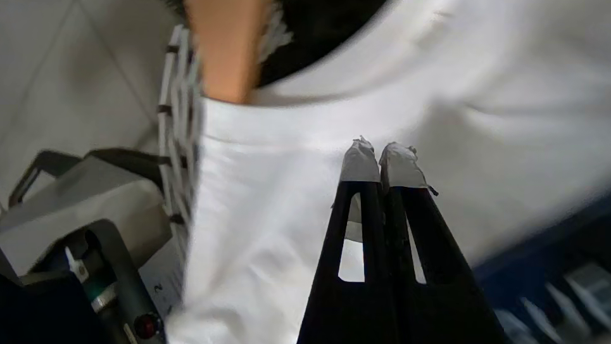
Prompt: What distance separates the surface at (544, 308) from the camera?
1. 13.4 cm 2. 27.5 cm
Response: 1.

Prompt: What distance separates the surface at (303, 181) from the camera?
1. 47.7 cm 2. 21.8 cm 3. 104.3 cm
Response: 2.

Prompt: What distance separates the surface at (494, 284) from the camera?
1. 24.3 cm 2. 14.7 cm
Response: 2.

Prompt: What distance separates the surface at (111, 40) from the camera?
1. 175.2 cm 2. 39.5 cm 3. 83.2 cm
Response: 3.

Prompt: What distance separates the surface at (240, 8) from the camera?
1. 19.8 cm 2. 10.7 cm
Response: 1.

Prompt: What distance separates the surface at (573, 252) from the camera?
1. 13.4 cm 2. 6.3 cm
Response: 1.

